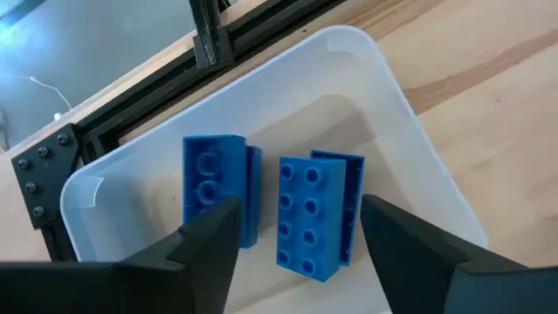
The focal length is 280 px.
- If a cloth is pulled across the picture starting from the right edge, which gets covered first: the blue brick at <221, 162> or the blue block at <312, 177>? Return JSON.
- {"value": "the blue block"}
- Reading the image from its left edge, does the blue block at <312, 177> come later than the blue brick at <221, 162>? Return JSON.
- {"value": "yes"}
